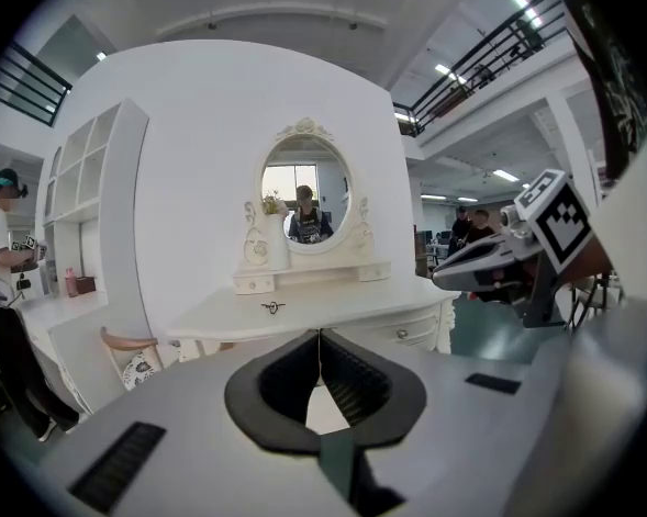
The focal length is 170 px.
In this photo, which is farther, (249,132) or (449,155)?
(449,155)

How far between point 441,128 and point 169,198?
12.696ft

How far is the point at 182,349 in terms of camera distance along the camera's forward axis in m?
0.357

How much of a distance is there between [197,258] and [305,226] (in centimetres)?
58.6

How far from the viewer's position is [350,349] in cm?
8.1

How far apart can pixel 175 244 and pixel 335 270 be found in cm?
85.7

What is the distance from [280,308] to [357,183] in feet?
2.334

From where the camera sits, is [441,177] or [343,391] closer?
[343,391]

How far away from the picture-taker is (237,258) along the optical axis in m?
0.755

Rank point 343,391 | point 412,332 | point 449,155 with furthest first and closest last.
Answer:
point 449,155 > point 412,332 > point 343,391

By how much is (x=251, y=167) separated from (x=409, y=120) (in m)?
3.921

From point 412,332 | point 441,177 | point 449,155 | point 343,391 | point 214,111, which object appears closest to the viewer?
point 343,391

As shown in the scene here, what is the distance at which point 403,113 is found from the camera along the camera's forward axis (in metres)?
2.706

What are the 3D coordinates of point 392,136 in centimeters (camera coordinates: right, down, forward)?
(44.7, -77.2, 86.2)

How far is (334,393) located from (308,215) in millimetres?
796

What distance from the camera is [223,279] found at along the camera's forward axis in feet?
2.469

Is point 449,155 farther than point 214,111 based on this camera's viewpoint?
Yes

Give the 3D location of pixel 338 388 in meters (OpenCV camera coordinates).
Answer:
(0.010, 0.079, 0.086)

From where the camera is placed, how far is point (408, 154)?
8.790 feet

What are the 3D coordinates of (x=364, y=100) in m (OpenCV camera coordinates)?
(0.270, -1.014, 0.794)

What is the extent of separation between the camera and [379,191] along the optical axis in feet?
2.822

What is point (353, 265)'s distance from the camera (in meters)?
0.743

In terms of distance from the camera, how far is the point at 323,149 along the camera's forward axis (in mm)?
801
